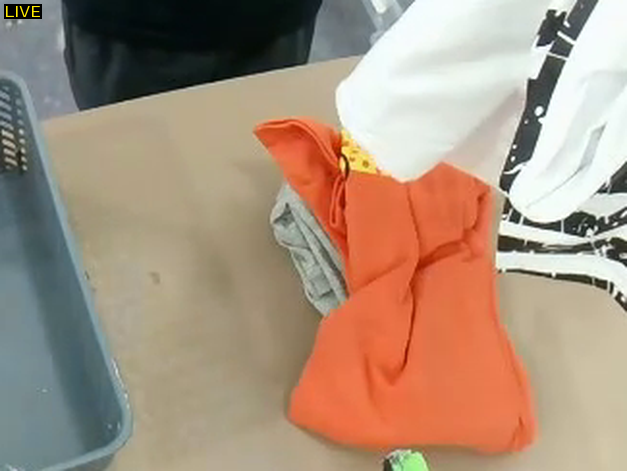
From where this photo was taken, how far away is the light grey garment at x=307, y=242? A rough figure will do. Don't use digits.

fifty-nine centimetres

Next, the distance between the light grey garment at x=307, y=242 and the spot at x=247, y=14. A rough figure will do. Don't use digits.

thirty-eight centimetres

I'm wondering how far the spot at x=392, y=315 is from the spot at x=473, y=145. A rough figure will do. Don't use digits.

fourteen centimetres

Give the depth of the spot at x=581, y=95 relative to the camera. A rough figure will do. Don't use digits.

thirty-one centimetres

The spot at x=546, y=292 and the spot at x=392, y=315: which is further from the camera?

the spot at x=546, y=292

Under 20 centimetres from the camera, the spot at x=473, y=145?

no

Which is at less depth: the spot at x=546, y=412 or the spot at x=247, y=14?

the spot at x=546, y=412

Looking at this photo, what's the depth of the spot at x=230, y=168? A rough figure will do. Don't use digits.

sixty-five centimetres

